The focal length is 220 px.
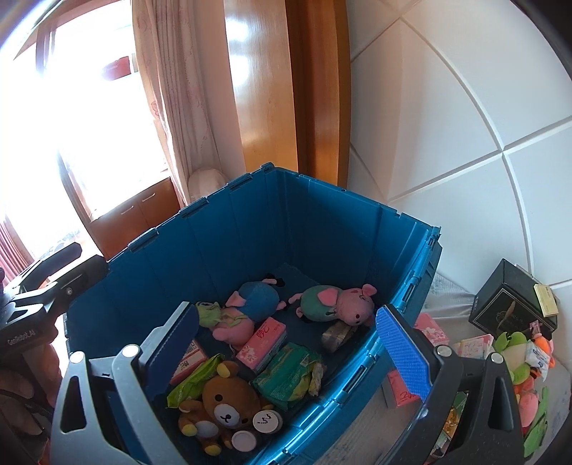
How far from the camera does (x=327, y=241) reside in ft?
1.655

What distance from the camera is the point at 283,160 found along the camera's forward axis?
683mm

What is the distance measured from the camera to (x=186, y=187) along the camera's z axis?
1132mm

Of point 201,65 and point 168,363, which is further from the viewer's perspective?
point 201,65

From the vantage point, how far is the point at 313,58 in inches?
16.84

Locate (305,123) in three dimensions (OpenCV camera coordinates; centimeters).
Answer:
(5.7, -34.8, 57.9)

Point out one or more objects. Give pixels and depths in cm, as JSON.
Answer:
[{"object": "blue bin", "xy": [322, 215], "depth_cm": 47.5}, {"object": "pink pack", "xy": [265, 338], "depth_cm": 41.0}, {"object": "green pack", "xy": [286, 376], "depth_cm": 38.3}, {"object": "bear", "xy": [229, 404], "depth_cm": 30.6}]

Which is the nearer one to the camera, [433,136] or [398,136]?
[433,136]

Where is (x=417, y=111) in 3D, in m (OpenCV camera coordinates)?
(0.338, -0.337, 0.415)

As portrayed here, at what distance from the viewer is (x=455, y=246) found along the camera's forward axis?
1.702ft

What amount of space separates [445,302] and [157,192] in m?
1.579

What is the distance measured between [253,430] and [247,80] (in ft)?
3.054

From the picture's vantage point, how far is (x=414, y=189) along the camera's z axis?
0.552m

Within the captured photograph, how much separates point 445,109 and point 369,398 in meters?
0.597

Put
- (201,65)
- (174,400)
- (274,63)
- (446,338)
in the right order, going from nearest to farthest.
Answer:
(174,400), (446,338), (274,63), (201,65)

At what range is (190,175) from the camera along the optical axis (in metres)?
1.240

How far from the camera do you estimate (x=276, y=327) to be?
0.428 meters

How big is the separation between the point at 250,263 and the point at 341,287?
9.60 inches
